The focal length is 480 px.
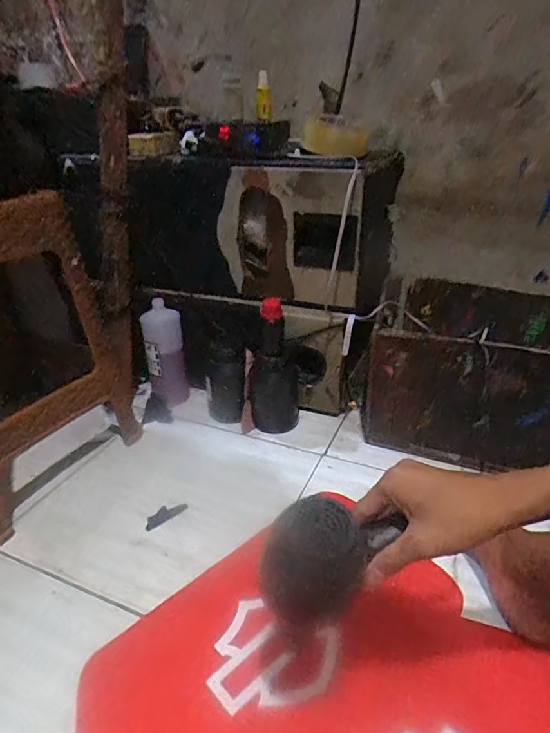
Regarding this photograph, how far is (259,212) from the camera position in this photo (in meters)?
0.850

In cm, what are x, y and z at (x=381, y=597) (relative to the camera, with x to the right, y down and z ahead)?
(13.6, 29.5, 61.1)

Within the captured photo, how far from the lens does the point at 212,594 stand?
2.050 ft

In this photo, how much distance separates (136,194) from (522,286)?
810 millimetres

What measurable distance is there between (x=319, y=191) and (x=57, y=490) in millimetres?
680

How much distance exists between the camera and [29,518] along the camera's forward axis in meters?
0.766

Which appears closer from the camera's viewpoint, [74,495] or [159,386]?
[74,495]

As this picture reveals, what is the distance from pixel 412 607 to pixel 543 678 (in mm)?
151

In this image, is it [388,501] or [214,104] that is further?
[214,104]

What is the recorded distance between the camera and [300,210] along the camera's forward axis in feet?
2.719

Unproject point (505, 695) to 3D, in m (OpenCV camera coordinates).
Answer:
(0.251, 0.358, 0.519)

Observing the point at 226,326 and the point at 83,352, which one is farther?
the point at 226,326

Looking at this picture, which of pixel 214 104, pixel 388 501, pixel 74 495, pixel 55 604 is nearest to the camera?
pixel 388 501

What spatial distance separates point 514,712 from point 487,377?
0.463 meters

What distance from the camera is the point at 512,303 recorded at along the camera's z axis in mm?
1042

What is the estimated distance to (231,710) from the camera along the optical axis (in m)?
0.525

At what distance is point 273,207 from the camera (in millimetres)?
835

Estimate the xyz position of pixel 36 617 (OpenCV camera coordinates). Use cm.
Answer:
(-31.0, 32.6, 62.0)

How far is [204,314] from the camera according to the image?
0.989m

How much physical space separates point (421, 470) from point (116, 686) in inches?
17.03

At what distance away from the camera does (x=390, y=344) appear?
79.9cm

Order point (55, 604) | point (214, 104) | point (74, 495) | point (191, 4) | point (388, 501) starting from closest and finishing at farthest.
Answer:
point (388, 501) < point (55, 604) < point (74, 495) < point (191, 4) < point (214, 104)

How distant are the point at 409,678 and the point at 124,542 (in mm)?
432
